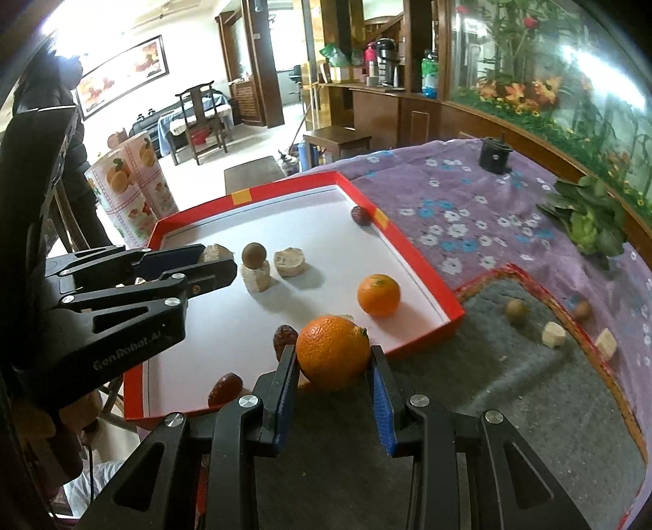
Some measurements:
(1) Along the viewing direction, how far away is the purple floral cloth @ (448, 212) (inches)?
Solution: 11.7 inches
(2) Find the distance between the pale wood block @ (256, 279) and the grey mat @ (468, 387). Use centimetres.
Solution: 19.3 centimetres
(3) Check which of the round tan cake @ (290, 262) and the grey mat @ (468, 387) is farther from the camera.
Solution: The round tan cake
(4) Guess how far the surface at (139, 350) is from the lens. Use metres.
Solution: 0.072 metres
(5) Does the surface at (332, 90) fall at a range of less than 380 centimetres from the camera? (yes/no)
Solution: Yes
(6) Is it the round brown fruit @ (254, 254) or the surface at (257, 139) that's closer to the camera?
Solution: The round brown fruit @ (254, 254)
